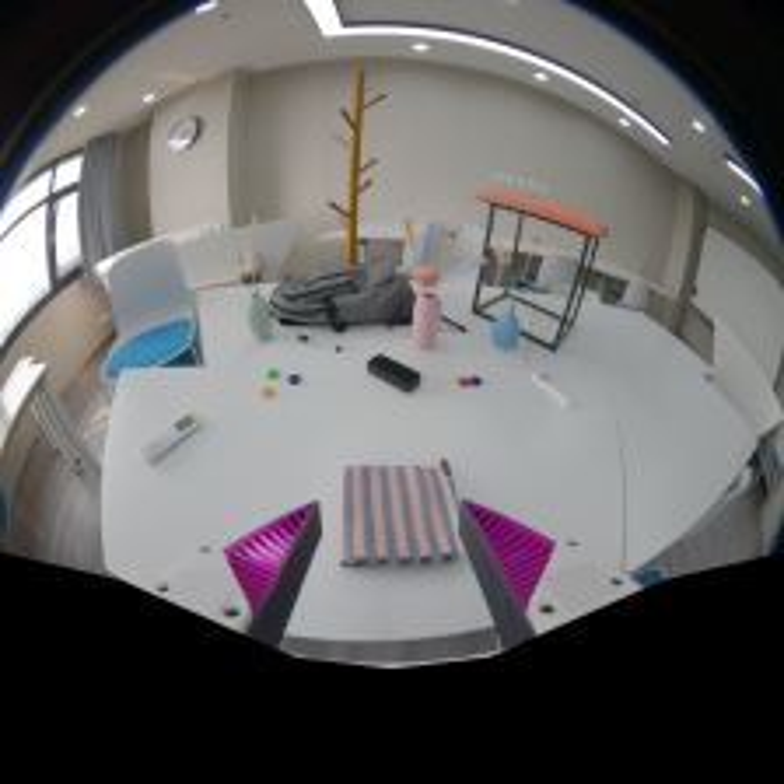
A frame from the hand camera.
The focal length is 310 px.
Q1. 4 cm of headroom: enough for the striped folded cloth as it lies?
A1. Yep.

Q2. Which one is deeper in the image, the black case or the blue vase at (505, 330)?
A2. blue vase

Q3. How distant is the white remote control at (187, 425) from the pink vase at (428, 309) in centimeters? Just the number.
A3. 65

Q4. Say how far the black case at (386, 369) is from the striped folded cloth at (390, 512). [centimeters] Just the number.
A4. 36

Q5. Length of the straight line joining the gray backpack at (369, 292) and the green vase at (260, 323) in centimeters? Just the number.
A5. 33

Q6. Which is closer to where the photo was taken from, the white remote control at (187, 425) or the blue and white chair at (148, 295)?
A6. white remote control

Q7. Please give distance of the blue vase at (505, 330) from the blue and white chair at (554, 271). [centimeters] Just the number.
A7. 195

